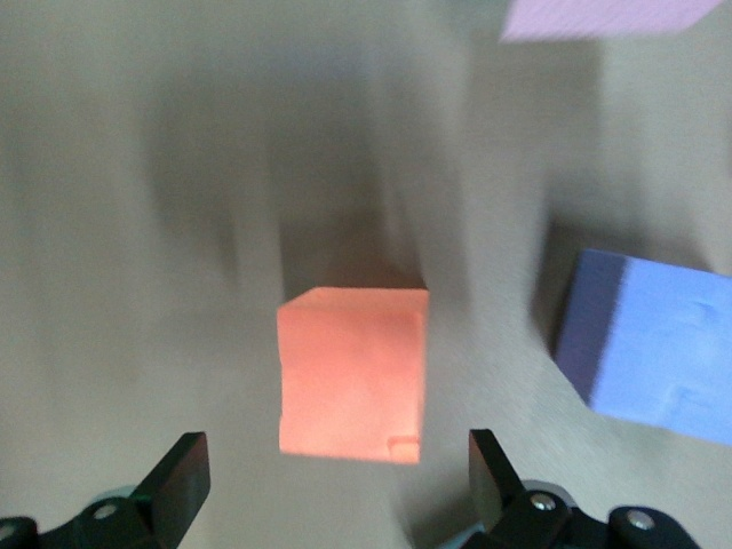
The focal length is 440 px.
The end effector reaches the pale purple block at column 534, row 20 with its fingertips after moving 0.088 m to the right, 0.172 m up and 0.057 m forward.
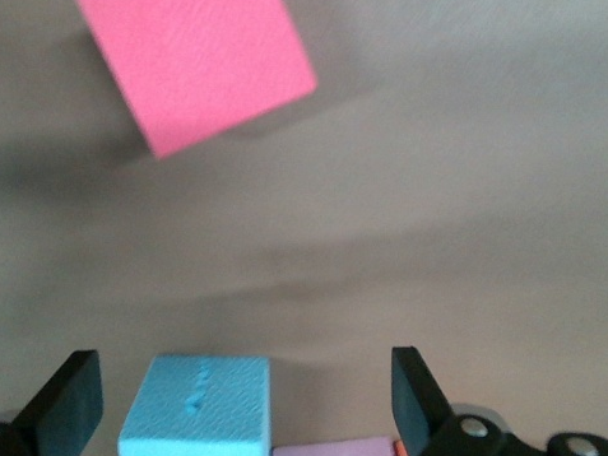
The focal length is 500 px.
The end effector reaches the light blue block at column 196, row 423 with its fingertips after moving 0.024 m to the left, 0.048 m down and 0.036 m forward.
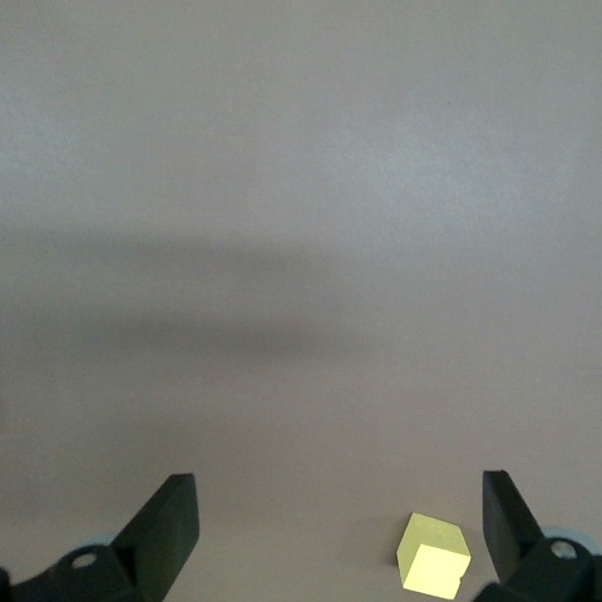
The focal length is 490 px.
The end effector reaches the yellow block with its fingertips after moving 0.081 m to the right, 0.258 m down and 0.344 m forward.
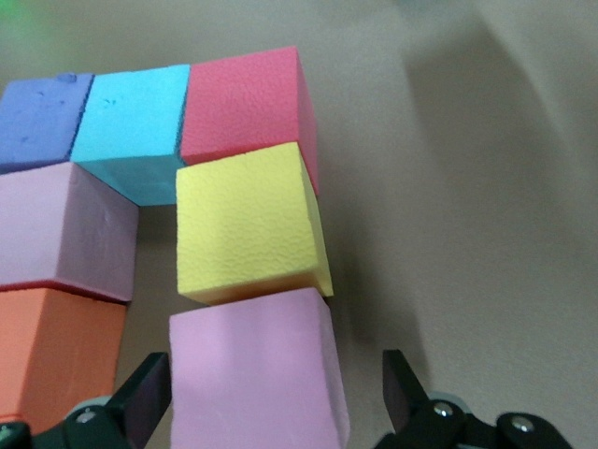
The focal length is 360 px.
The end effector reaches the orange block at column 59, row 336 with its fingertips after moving 0.103 m to the left, 0.007 m up and 0.007 m forward.
